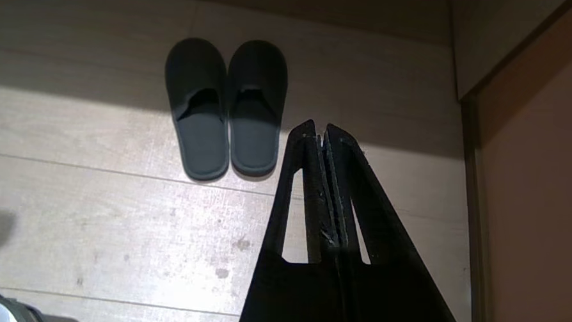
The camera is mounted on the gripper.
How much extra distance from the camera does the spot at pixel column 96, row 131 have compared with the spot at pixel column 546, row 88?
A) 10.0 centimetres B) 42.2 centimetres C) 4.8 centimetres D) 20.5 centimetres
A
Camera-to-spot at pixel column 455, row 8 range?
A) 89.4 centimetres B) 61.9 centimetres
A
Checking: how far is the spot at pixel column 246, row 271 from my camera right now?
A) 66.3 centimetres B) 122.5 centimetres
A
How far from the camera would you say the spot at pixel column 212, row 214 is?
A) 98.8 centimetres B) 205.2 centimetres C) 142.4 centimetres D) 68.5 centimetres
D
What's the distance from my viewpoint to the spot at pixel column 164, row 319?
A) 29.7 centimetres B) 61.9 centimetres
B
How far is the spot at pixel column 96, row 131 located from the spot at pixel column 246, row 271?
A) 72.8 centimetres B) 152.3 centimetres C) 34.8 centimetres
C
